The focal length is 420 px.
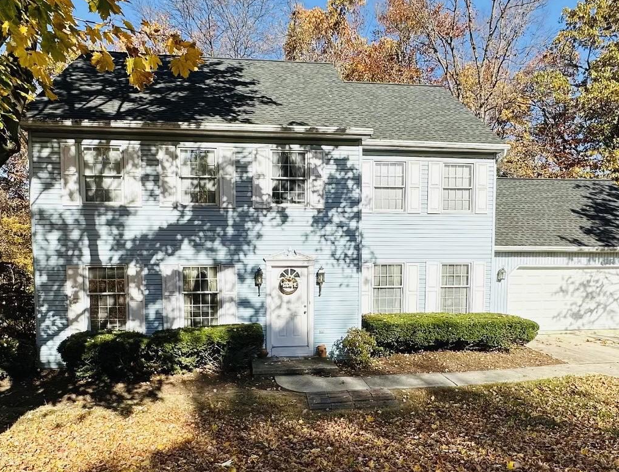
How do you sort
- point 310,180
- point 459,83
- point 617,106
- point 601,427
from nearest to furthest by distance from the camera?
point 601,427
point 310,180
point 617,106
point 459,83

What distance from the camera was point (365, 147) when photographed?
1135 cm

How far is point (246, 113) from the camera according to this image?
407 inches

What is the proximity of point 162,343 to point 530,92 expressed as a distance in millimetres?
21653

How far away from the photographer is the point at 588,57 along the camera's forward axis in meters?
21.1

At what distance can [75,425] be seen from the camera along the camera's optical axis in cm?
661

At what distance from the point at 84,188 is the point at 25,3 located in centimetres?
693

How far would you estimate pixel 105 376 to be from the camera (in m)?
8.93

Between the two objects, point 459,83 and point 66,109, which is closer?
point 66,109

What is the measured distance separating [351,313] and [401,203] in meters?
3.36

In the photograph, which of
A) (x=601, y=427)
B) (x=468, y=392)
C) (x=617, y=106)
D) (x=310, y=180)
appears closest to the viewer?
(x=601, y=427)

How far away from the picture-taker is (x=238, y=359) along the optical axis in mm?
9751

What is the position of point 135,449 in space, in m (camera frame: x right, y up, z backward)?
(-2.44, -2.94, -5.75)

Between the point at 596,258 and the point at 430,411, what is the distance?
973 cm

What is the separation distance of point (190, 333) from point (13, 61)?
6430 mm

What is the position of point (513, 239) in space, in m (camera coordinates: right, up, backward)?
(6.24, -0.07, -13.55)

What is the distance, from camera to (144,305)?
32.1ft

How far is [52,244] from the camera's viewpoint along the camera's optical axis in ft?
30.4

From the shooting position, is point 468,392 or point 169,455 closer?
point 169,455

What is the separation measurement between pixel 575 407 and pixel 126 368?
8.68 m

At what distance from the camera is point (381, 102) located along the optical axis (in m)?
13.1

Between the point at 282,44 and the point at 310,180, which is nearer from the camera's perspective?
the point at 310,180

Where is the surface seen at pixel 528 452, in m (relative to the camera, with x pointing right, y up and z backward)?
(2.87, -2.87, -5.92)
